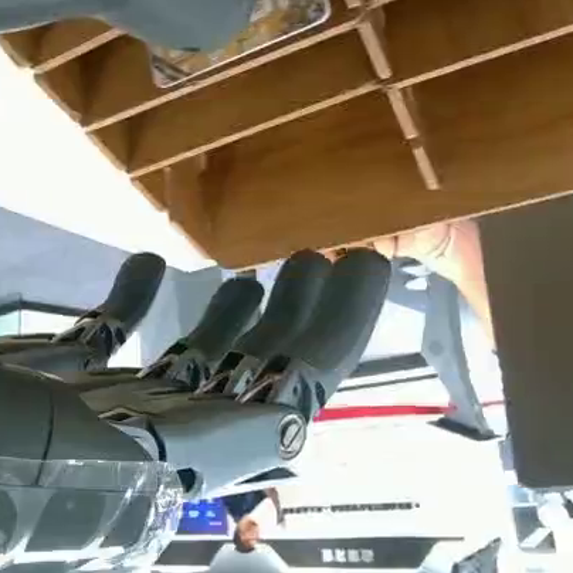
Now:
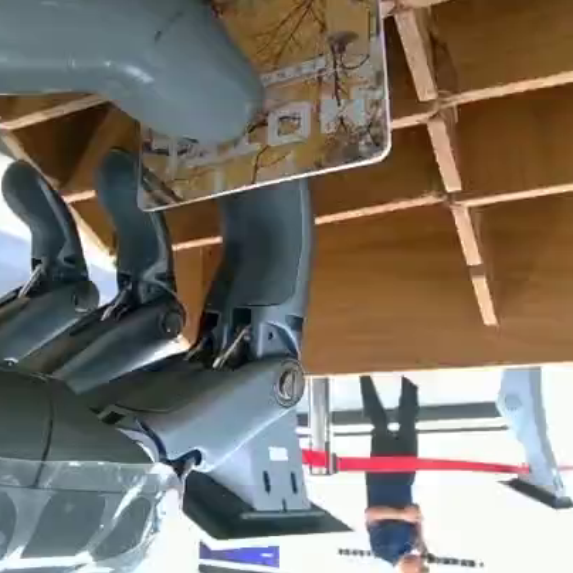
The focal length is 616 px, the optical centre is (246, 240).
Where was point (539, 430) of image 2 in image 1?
[460, 370]
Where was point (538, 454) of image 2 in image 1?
[461, 393]
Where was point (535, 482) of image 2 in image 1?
[460, 420]
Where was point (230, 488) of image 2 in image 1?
hidden
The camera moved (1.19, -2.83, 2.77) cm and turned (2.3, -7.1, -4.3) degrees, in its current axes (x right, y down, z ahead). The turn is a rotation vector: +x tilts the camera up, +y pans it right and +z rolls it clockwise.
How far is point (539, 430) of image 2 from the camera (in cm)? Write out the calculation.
Same point in image 1: (460, 370)
Lens distortion: small
Corrected for the turn = (460, 370) rotated by (-2.3, 7.1, 4.3) degrees = (540, 423)
Shift in y = 423 - 430 = -7 px, too small to triangulate
Depth ≈ 314.2 cm
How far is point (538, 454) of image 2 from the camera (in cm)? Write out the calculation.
Same point in image 1: (461, 393)
Lens distortion: small
Corrected for the turn = (461, 393) rotated by (-2.3, 7.1, 4.3) degrees = (540, 448)
Shift in y = 448 - 454 = -6 px, too small to triangulate
Depth ≈ 310.5 cm
